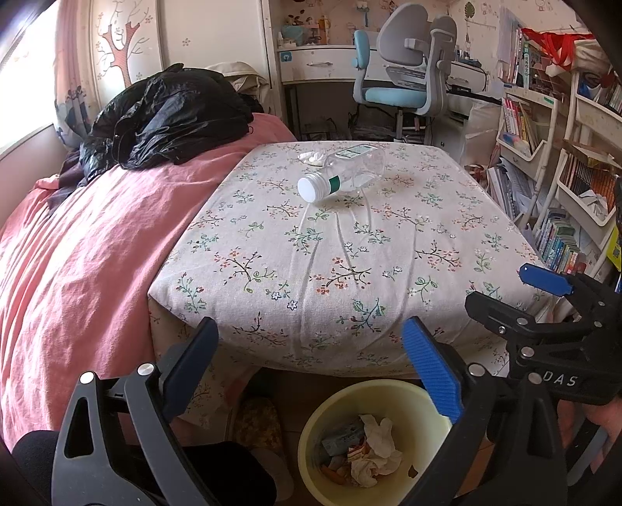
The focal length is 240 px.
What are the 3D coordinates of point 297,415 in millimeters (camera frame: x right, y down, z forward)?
(-27, 369, 458)

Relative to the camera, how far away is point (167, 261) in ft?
0.85

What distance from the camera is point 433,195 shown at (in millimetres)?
342

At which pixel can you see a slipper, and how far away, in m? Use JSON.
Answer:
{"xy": [260, 424], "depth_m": 0.405}

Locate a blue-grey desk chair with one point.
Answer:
(399, 40)

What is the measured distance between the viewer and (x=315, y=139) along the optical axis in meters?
1.42

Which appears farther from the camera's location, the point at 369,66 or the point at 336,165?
the point at 369,66

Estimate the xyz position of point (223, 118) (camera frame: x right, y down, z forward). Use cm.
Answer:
(-22.5, -35.4, 53.1)

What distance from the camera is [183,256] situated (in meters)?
0.26

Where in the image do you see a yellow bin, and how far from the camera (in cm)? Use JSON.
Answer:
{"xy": [331, 412], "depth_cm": 30.1}

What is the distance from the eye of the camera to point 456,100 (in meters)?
0.88

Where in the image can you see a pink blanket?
[97, 241]

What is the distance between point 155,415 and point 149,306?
0.732 ft

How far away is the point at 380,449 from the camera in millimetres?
330

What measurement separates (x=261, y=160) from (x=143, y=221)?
0.29 m

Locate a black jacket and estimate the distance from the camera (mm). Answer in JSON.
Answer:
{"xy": [167, 116], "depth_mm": 499}

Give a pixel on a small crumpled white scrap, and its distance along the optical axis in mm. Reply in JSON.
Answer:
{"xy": [311, 156], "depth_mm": 455}

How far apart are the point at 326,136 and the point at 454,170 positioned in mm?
1170

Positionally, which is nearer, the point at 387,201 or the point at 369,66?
the point at 387,201

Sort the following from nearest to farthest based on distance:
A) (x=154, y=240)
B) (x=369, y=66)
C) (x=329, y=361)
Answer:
(x=329, y=361) < (x=154, y=240) < (x=369, y=66)

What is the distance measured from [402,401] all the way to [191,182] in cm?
52.5

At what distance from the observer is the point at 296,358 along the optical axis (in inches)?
9.45

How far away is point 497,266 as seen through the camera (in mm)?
212
